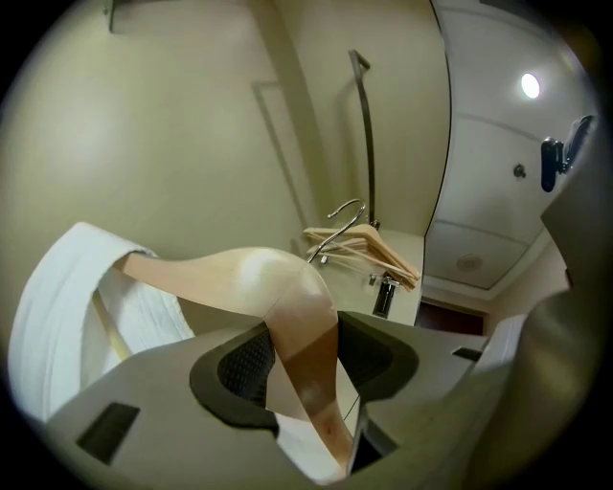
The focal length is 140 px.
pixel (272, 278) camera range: 0.084 meters.
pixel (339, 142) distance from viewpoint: 0.595 meters.
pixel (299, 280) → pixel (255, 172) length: 0.419 meters.
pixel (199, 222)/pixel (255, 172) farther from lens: Pixel (255, 172).
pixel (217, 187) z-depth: 0.321 meters.
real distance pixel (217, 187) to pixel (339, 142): 0.579 meters.
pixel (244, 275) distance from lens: 0.084 meters.
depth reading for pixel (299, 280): 0.083 meters.
